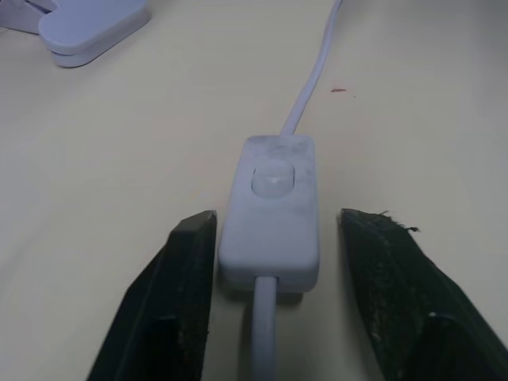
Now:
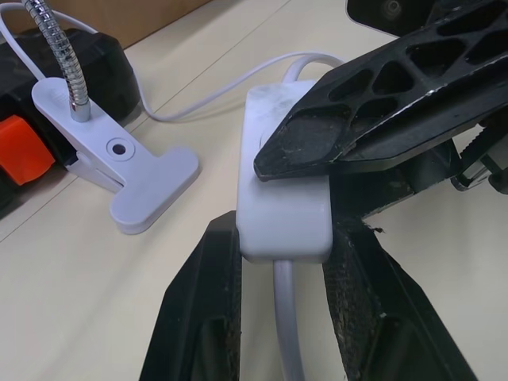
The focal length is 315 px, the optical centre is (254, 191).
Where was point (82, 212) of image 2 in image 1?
[7, 52]
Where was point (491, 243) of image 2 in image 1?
[460, 52]
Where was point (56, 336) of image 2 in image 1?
out of view
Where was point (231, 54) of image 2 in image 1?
out of view
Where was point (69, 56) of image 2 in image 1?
out of view
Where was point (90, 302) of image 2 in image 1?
[18, 122]
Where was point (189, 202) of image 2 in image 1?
[136, 37]
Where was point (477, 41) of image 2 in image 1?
moved
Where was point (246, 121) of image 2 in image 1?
moved
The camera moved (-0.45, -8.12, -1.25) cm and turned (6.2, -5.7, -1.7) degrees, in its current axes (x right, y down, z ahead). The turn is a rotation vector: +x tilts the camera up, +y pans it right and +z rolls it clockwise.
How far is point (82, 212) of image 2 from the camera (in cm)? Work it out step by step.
Same point in image 1: (7, 52)
Lens distortion: small
Without the rotation = (7, 52) rotated by (-6.2, 5.7, 1.7) degrees = (66, 93)
Shift in y = 93 − 212 = -119 px
Pixels from centre = 93 − 191 = -98 px
Depth = (focal length × move down − pixels from centre × move ahead) / shift = (315 × (-8.12) − (-98) × (-1.25)) / (-119) = (-2557.8 − 122.5) / (-119) = -2680.3 / (-119) = 22.5 cm
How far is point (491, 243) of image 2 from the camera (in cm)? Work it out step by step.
Same point in image 1: (460, 52)
Lens distortion: too large to triangulate
Estimated depth ≈ 17.1 cm
